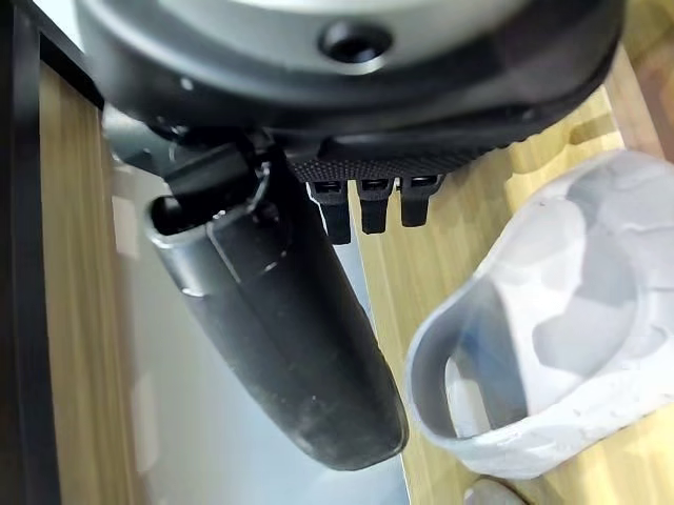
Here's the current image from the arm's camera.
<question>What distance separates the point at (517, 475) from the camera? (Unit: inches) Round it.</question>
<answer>6 in</answer>
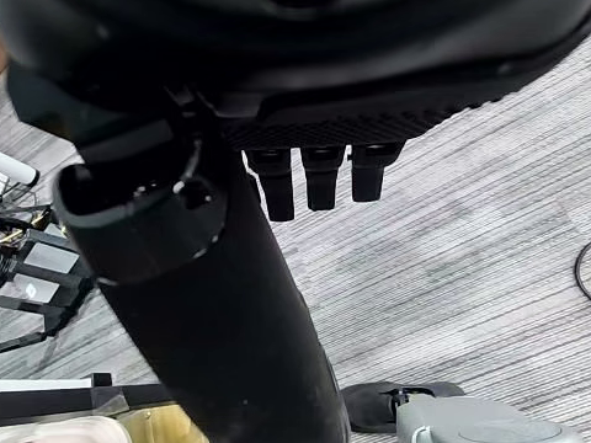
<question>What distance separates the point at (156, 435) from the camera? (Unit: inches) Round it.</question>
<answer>21 in</answer>
